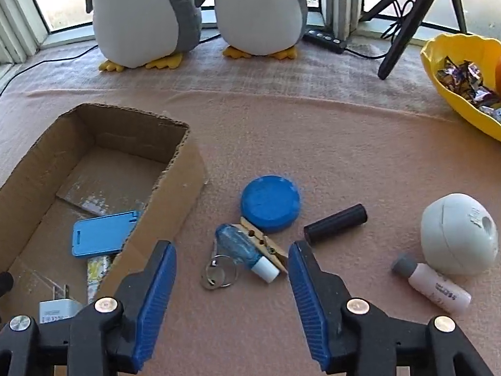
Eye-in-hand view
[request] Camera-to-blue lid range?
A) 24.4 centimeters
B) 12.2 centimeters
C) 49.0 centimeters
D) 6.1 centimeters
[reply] A) 24.4 centimeters
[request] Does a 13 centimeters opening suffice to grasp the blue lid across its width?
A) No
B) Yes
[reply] B) Yes
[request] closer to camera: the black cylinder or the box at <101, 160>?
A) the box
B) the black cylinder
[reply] B) the black cylinder
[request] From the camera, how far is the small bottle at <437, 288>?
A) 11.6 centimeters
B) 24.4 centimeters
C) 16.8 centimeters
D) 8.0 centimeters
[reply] C) 16.8 centimeters
